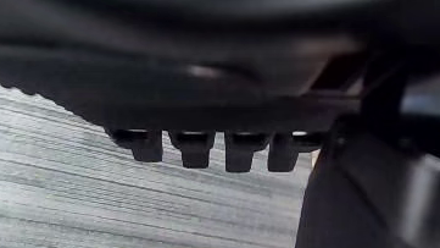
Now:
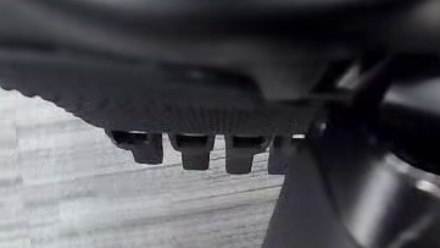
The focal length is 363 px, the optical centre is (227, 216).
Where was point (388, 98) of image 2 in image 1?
moved
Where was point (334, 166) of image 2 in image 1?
on the gripper
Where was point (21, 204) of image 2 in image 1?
out of view
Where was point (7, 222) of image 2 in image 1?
out of view
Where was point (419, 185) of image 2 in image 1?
moved
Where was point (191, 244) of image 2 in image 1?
out of view
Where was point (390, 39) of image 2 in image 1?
on the gripper
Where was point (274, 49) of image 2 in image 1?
on the gripper
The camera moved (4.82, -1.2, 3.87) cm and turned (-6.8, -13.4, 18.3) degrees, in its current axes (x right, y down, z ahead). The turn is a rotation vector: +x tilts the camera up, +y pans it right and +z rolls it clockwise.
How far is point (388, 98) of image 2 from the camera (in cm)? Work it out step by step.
Match in image 1: it moved, so can't triangulate
Depth by eye ≈ 5.1 cm
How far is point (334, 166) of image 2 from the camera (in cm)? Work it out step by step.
Match in image 1: it moves with the camera, so can't triangulate
Depth by eye ≈ 5.8 cm
